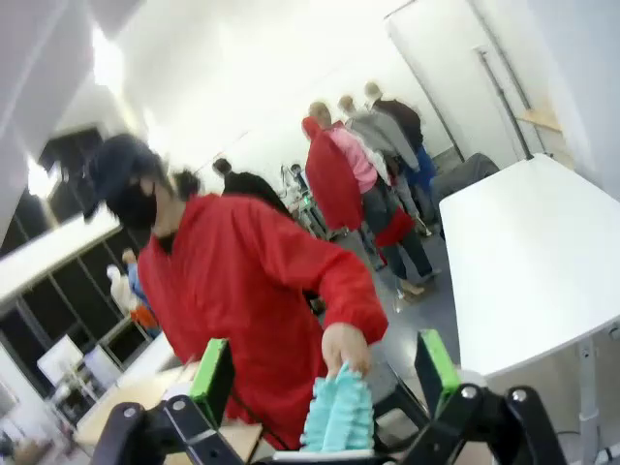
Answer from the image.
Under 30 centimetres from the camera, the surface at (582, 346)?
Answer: no
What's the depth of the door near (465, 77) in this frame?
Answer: 316 centimetres
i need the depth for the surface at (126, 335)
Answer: 583 centimetres
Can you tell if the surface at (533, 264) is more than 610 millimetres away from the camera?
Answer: yes
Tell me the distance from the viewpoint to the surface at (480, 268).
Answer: 94 centimetres
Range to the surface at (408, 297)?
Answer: 273 centimetres
